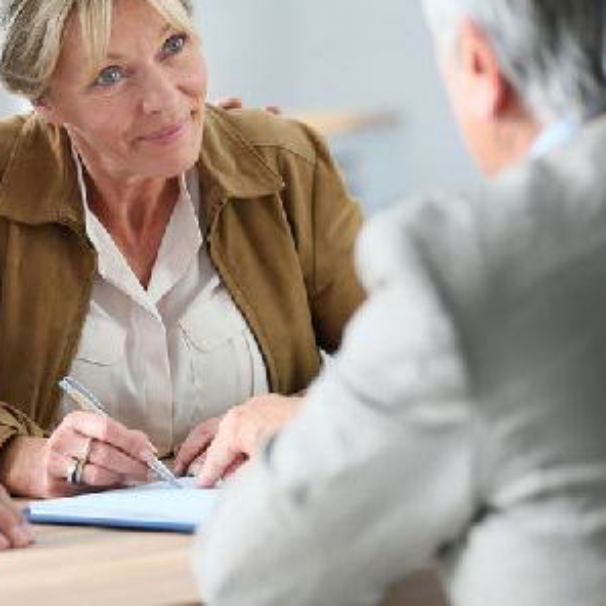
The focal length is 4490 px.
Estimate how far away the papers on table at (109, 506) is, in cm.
320.7
